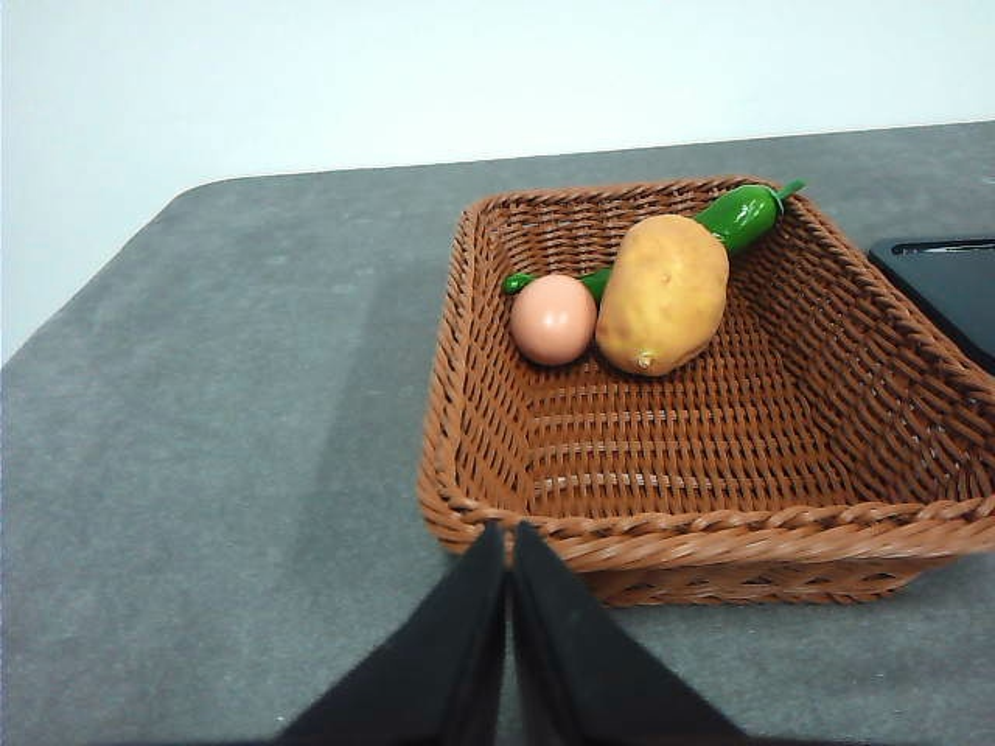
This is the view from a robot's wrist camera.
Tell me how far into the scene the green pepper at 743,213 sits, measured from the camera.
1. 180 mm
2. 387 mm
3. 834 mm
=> 2
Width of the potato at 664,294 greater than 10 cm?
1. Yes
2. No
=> 2
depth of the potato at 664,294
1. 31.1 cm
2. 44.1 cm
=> 1
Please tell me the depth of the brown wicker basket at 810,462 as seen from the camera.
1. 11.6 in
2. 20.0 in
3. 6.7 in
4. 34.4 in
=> 1
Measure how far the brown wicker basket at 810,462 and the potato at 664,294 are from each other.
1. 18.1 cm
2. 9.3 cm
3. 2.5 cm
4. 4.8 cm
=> 2
